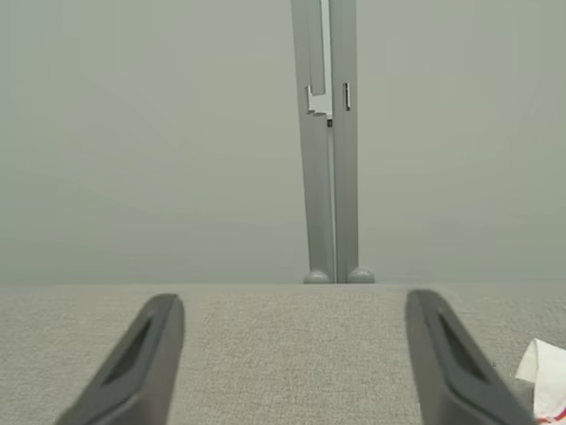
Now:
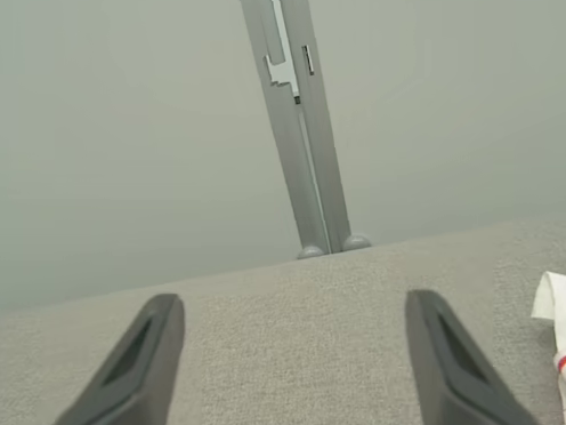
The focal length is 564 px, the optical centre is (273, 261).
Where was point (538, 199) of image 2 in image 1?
[540, 264]
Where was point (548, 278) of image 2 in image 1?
[535, 344]
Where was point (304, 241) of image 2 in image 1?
[312, 266]
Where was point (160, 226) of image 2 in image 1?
[177, 227]
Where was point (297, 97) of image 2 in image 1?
[330, 130]
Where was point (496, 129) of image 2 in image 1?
[512, 192]
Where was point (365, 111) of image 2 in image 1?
[391, 153]
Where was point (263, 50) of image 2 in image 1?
[305, 80]
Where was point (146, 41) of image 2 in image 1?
[197, 52]
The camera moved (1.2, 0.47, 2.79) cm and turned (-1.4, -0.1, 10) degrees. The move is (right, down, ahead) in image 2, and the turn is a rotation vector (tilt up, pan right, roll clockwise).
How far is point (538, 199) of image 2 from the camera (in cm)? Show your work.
Match in image 1: (540, 264)
Lens distortion: small
Corrected for the turn = (540, 264) rotated by (1.4, 0.1, -10) degrees = (537, 204)
Parallax in y = 204 - 199 = 5 px, too small to triangulate
Depth by eye ~ 74.9 cm
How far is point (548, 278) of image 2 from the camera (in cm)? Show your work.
Match in image 1: (535, 344)
Lens distortion: small
Corrected for the turn = (535, 344) rotated by (1.4, 0.1, -10) degrees = (545, 283)
Parallax in y = 283 - 278 = 5 px, too small to triangulate
Depth by eye ~ 30.5 cm
